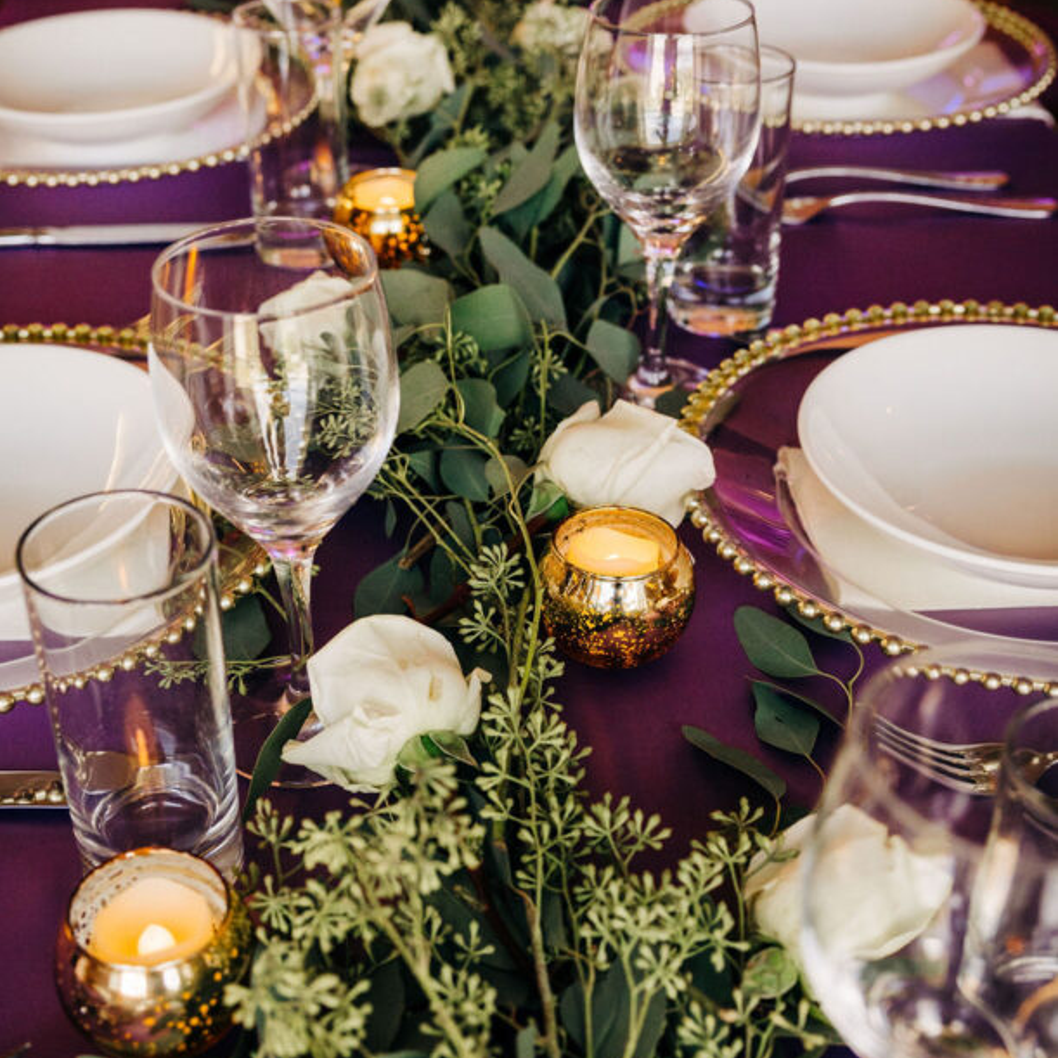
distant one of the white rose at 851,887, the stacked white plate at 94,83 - the stacked white plate
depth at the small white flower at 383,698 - 0.859 metres
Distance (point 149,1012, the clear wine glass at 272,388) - 0.243 metres
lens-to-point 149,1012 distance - 0.819 metres
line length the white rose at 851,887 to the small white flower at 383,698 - 0.197 metres
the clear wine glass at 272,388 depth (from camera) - 0.921 metres
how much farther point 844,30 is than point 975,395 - 0.507 metres
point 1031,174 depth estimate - 1.459 metres
